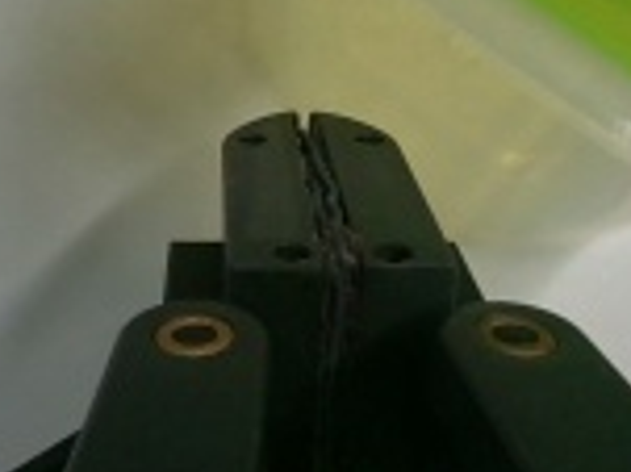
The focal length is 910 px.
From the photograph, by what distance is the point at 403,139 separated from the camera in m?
0.14

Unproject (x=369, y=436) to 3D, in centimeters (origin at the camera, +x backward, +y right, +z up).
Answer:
(-7.9, 0.4, -1.7)

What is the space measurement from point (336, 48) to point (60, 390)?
70 millimetres

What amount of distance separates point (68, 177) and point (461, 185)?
6.0 cm

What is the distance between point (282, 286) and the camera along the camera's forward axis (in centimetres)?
7.5

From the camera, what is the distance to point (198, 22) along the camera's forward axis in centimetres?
14.2

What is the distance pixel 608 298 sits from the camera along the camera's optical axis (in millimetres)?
143

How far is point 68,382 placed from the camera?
114 millimetres

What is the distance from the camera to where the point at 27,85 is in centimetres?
12.8

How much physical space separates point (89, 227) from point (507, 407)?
0.244ft

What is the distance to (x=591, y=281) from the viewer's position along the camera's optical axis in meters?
0.14

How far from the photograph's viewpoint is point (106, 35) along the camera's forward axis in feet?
0.45

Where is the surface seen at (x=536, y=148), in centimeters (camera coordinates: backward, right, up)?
(-15.0, 3.5, 1.4)

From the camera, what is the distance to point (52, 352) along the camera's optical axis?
114 mm

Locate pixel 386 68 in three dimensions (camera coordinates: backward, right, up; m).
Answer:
(-0.148, 0.011, 0.027)
